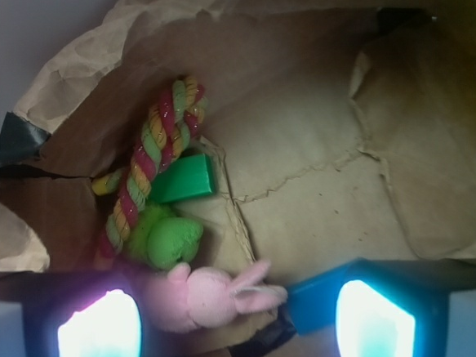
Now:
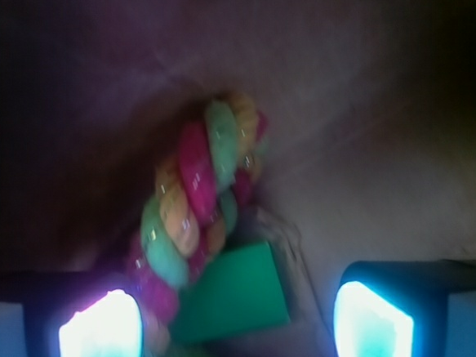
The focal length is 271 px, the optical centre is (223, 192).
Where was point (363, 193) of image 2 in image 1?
[260, 134]
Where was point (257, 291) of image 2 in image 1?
[197, 176]
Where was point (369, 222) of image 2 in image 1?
[261, 150]
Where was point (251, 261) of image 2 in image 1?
[195, 161]
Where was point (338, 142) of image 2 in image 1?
[250, 106]
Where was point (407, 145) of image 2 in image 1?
[286, 111]
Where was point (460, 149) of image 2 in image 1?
[315, 114]
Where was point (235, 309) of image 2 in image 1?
[185, 184]
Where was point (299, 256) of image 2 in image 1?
[222, 164]
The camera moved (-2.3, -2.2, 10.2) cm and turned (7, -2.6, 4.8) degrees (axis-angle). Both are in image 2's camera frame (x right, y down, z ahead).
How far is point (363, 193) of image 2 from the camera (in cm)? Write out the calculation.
Same point in image 1: (260, 134)
Lens distortion: small
Without the rotation = (260, 134) rotated by (-7, 2.6, -4.8) degrees = (268, 164)
Shift in x = 268 - 363 = -95 px
Pixels from centre = 268 - 223 = 45 px
Depth = (focal length · move right - pixels from centre · move ahead) / shift = (271 · (-2.3) - 45 · 10.2) / (-95) = (-623.3 - 459) / (-95) = -1082.3 / (-95) = 11.4 cm
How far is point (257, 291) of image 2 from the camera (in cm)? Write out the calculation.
Same point in image 1: (197, 176)
Lens distortion: small
Without the rotation = (197, 176) rotated by (-7, 2.6, -4.8) degrees = (209, 211)
Shift in y = 211 - 291 = -80 px
Pixels from centre = 211 - 192 = 19 px
Depth = (focal length · move down - pixels from centre · move ahead) / shift = (271 · (-2.2) - 19 · 10.2) / (-80) = (-596.2 - 193.8) / (-80) = -790 / (-80) = 9.9 cm
